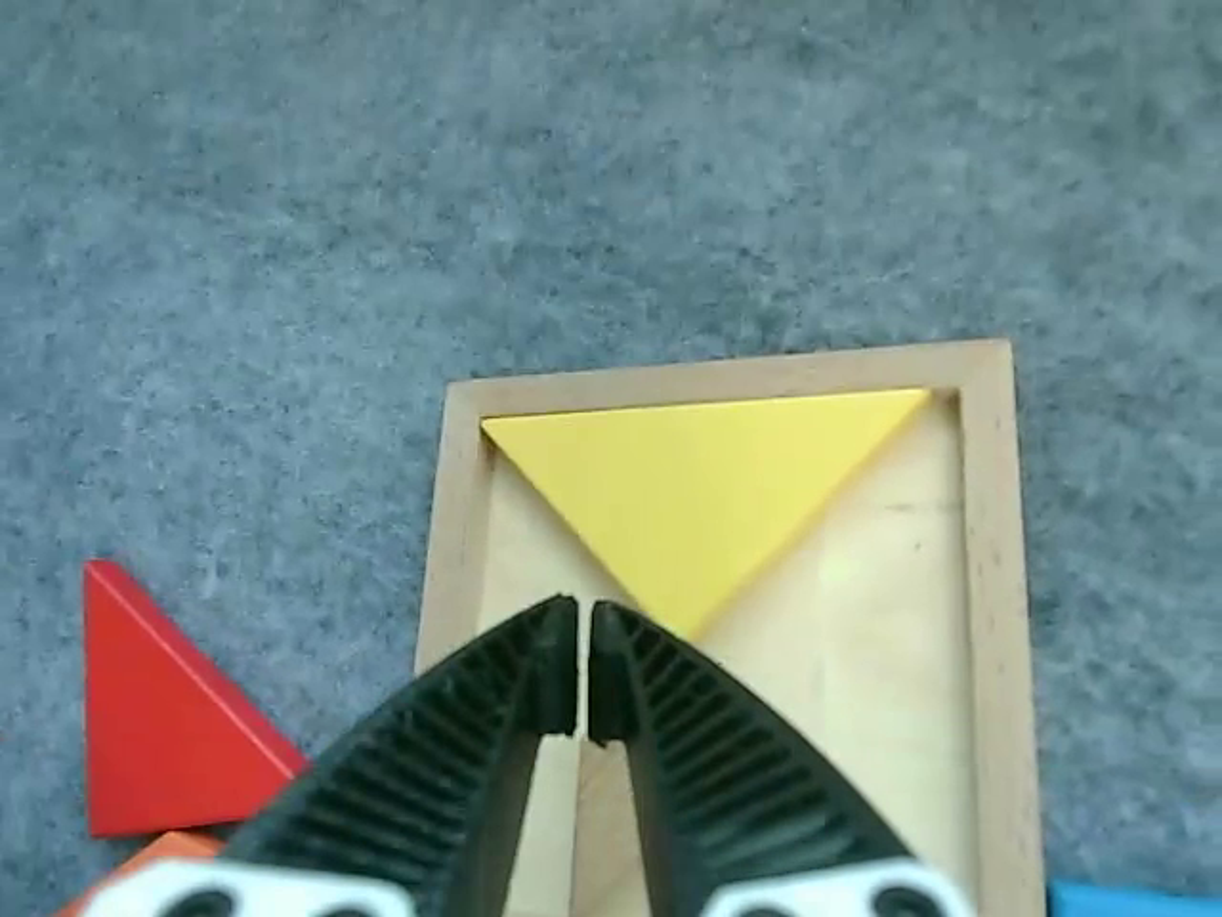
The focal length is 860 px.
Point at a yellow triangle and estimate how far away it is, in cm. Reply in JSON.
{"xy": [707, 480], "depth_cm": 17.1}
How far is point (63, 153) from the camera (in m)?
0.29
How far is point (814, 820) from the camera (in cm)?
8.3
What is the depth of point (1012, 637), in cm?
14.7
